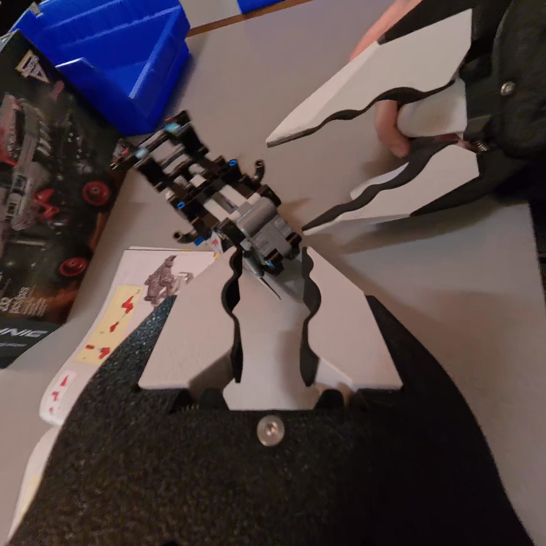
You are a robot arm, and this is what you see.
> What is the range offset of point column 216, row 181 behind point column 325, row 94?
(A) 51 mm
(B) 36 mm
A
> What is the depth value of point column 350, row 518?
(A) 124 mm
(B) 39 mm
(C) 221 mm
(D) 69 mm
B
> Tell me how far into the scene point column 524, row 258 sits, measured from the camera.
(A) 322 mm
(B) 634 mm
(C) 164 mm
(D) 83 mm
C
> in the picture how much farther away point column 435, row 98 is than point column 425, row 382
(A) 117 mm
(B) 70 mm
B
> In three-dimensional space, how far apart are point column 524, row 258 and point column 435, row 98?
(A) 128 mm
(B) 61 mm
A
> Estimate how far from the lens point column 242, row 125 is.
(A) 132 mm
(B) 198 mm
(C) 298 mm
C
